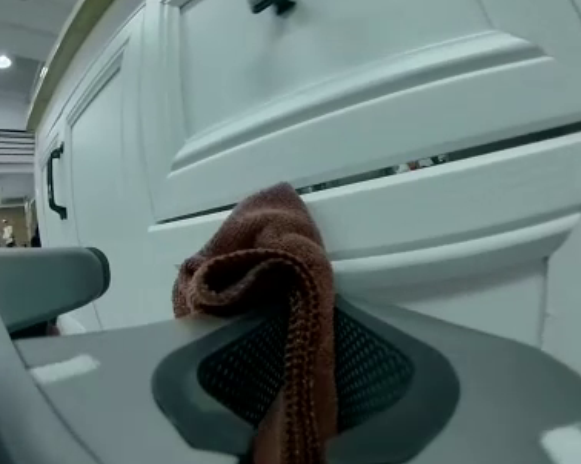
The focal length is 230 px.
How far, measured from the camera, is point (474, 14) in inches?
2.21

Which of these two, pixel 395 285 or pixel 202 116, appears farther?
pixel 202 116

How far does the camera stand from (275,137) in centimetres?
11.4

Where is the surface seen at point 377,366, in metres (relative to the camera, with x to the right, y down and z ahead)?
(0.029, 0.049, 0.076)

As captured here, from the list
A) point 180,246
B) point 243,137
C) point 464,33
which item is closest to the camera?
point 464,33

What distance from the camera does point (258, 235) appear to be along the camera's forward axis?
106mm

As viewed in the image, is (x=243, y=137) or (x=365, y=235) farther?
(x=243, y=137)

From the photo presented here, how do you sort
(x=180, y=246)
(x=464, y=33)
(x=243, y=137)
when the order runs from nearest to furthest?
1. (x=464, y=33)
2. (x=243, y=137)
3. (x=180, y=246)

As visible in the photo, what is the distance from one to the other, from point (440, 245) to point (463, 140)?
1.81 inches

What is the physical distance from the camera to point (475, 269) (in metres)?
0.085

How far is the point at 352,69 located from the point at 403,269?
3.90 inches

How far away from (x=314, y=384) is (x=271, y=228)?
76 mm

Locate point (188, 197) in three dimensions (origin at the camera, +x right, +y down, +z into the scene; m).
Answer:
(-0.070, -0.022, 0.153)

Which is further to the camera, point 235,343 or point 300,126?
point 300,126

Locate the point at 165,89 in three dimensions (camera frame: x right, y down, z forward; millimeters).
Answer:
(-101, -105, 149)

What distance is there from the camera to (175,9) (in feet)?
0.434

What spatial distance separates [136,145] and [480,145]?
242 mm

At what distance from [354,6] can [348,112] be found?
0.063 metres

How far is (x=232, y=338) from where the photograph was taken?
78mm

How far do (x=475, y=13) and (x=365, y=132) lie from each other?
0.083 m

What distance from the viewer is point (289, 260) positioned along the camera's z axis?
97 millimetres

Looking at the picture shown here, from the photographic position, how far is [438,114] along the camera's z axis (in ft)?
0.251

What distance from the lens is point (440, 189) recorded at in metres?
0.082
